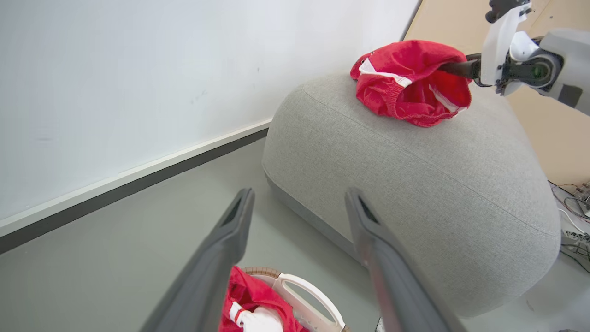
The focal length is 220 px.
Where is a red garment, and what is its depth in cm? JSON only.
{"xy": [422, 91], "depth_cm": 40.8}
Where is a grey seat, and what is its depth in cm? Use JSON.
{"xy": [449, 178], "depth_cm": 34.4}
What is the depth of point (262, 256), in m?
0.514
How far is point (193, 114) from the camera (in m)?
0.555
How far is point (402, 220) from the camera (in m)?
0.380
